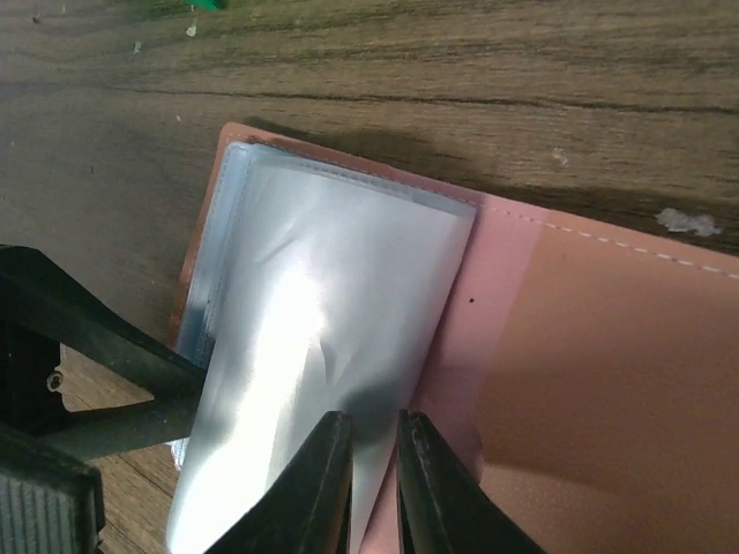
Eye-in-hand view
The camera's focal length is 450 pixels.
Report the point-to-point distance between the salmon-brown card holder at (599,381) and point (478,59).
That's roughly 2.9 inches.

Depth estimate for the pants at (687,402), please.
I'd need a view that shows the pants, and this one doesn't.

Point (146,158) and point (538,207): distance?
Approximately 5.6 inches.

